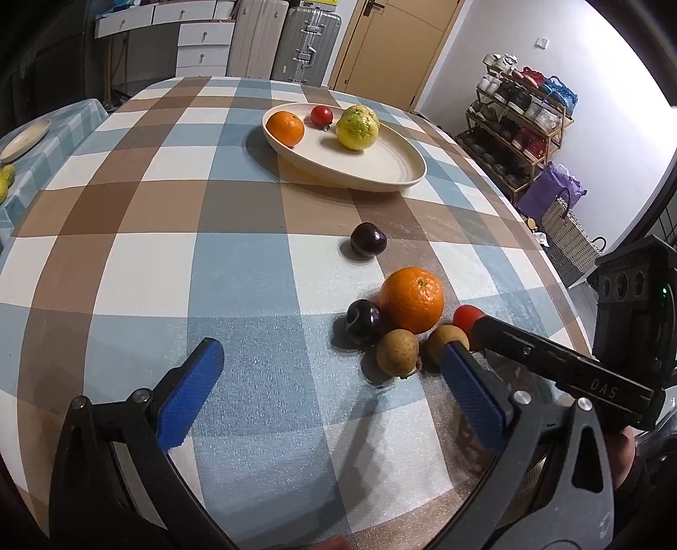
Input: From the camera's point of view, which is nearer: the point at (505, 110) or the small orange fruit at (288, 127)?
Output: the small orange fruit at (288, 127)
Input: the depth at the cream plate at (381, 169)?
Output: 11.4 inches
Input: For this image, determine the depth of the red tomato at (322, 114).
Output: 12.0 inches
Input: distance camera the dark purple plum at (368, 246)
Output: 7.2 inches
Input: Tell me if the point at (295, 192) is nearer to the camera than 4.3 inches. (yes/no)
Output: no
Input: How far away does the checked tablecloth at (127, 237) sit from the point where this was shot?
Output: 5.6 inches
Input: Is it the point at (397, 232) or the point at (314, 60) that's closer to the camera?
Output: the point at (397, 232)
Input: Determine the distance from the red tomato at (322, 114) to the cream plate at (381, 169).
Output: 4.5 inches
